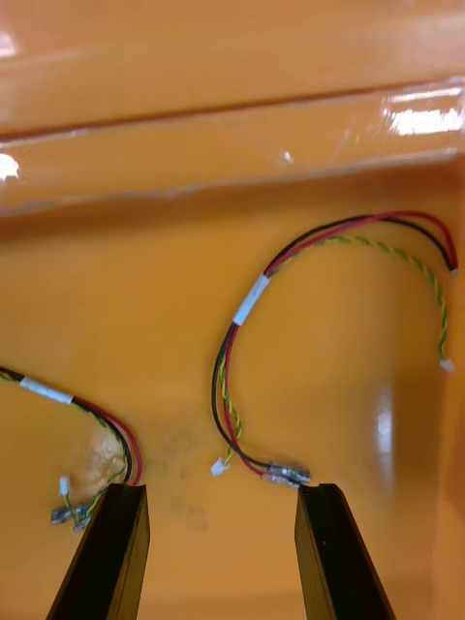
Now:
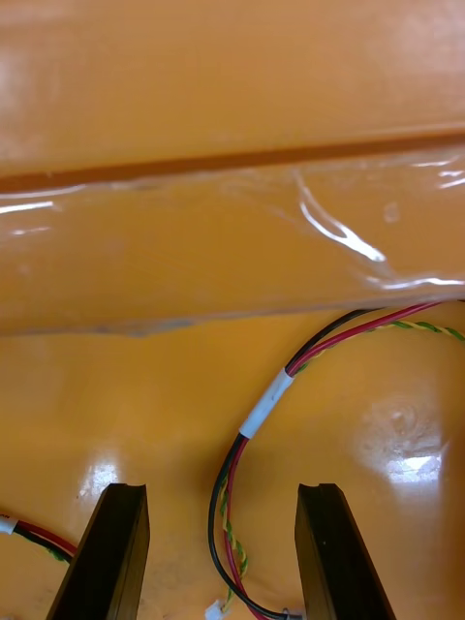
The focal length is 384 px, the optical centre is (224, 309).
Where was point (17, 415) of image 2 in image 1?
[73, 311]
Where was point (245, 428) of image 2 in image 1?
[237, 317]
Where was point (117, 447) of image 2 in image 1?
[145, 335]
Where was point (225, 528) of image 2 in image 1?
[223, 396]
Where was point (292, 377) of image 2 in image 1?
[268, 278]
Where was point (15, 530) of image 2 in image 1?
[72, 401]
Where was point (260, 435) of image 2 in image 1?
[247, 323]
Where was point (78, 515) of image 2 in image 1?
[117, 390]
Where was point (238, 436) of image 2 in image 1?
[232, 324]
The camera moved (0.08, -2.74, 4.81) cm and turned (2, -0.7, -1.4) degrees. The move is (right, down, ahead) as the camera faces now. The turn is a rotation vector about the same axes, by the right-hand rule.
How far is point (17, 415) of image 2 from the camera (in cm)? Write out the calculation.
In image 1: (73, 311)
Lens distortion: small
Corrected for the turn = (73, 311) rotated by (-2, 0.7, 1.4) degrees = (78, 321)
Parallax in y = 321 − 415 = -94 px
Pixels from centre = 321 − 309 = 12 px
Depth = (focal length × move down − pixels from centre × move ahead) ÷ parallax = (384 × (-2.74) − 12 × 4.81) ÷ (-94) = (-1052.16 − 57.72) ÷ (-94) = -1109.88 ÷ (-94) = 11.8 cm
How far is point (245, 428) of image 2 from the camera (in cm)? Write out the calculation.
In image 1: (237, 317)
Lens distortion: small
Corrected for the turn = (237, 317) rotated by (-2, 0.7, 1.4) degrees = (241, 331)
Parallax in y = 331 − 428 = -97 px
Pixels from centre = 331 − 309 = 22 px
Depth = (focal length × move down − pixels from centre × move ahead) ÷ parallax = (384 × (-2.74) − 22 × 4.81) ÷ (-97) = (-1052.16 − 105.82) ÷ (-97) = -1157.98 ÷ (-97) = 11.9 cm
